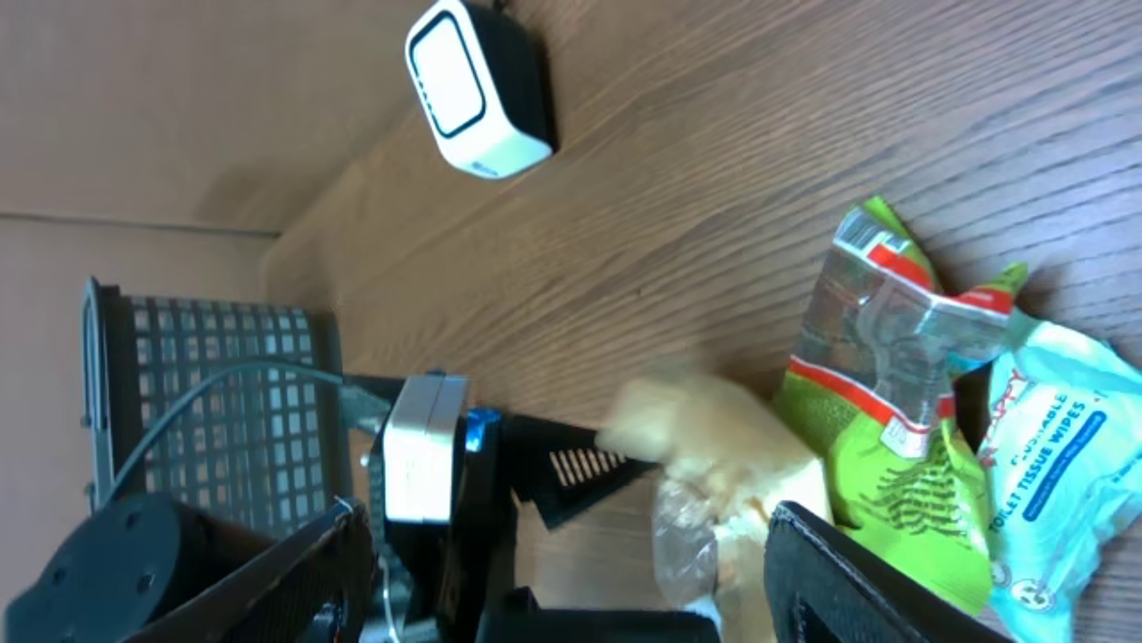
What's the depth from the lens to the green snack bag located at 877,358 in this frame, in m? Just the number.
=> 0.257
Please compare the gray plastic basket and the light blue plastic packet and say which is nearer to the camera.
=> light blue plastic packet
